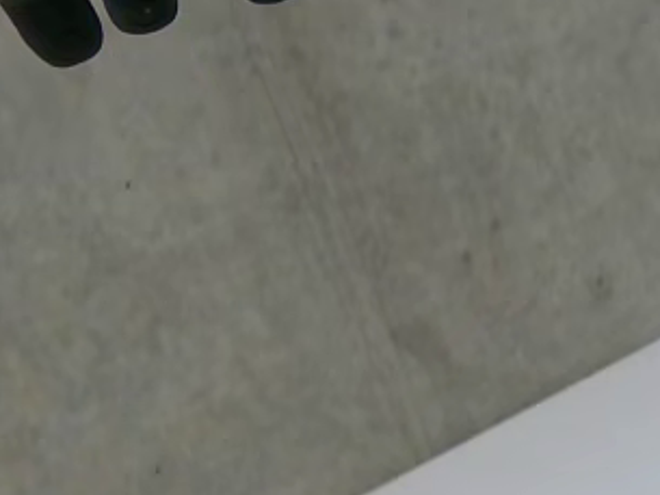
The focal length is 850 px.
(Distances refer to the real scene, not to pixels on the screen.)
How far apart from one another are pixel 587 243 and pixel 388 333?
0.202 meters

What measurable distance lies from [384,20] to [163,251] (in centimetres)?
25.7

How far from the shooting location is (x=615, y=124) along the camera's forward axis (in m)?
0.753

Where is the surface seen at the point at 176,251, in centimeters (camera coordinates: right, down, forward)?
(-11.8, 0.4, 67.1)

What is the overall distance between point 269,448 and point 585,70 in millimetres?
427

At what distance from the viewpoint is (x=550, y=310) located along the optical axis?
2.460 feet

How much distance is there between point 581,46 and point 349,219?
260 mm

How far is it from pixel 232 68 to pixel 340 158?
0.363 ft

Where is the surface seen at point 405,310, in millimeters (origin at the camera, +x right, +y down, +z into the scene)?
(65, 54, 718)

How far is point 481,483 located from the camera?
64.6 centimetres

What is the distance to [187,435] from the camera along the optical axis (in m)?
0.682

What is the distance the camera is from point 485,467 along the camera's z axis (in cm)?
66.6

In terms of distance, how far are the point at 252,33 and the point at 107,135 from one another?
0.446 feet

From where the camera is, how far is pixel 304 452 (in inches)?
27.75

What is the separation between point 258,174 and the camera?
68.2 centimetres

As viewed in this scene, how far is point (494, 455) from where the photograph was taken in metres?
0.686

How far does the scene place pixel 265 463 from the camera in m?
0.697

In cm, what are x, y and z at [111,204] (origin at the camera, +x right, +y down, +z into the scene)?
(-16.4, -3.2, 65.8)
